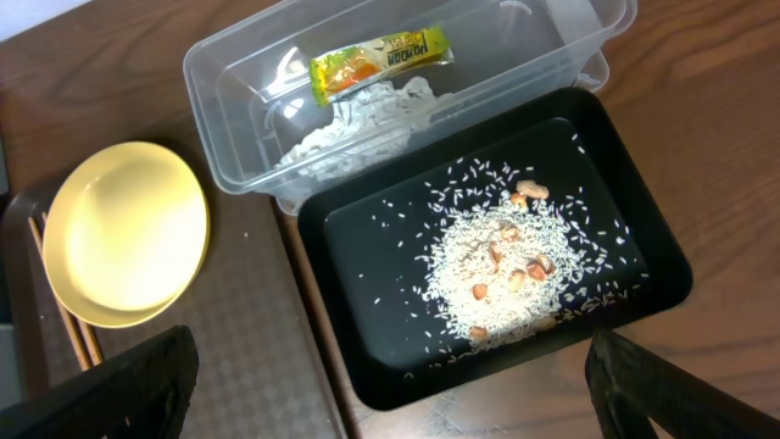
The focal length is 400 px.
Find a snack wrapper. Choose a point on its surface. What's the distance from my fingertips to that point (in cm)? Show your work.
Where the fingertips would meet: pixel (385, 363), depth ≈ 9.5 cm
Snack wrapper: pixel (350, 67), depth ≈ 36.6 cm
Forward = object depth − fingertip depth = 36.6 − 9.5 = 27.1 cm
Right of the fingertips ≈ -3.3 cm
Down from the fingertips ≈ -17.4 cm
Distance = √(forward² + right² + down²) = √(27.1² + (-3.3)² + (-17.4)²) = 32.4 cm
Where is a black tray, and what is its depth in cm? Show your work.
Position in the image: (538, 134)
Edges: (326, 307), (644, 187)
Size in pixels = √((644 − 326)² + (307 − 187)²) = 340 px
Actual size ≈ 27.6 cm
Depth = focal length × actual size / size in pixels = 400 × 27.6 / 340 = 32.5 cm
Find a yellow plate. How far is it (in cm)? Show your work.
Position in the image: (126, 233)
Edges: (60, 300), (190, 169)
Size in pixels = √((190 − 60)² + (300 − 169)²) = 185 px
Actual size ≈ 18.5 cm
Depth = focal length × actual size / size in pixels = 400 × 18.5 / 185 = 40.0 cm
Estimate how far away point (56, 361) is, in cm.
40.1
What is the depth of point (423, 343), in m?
0.347
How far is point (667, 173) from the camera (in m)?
0.338
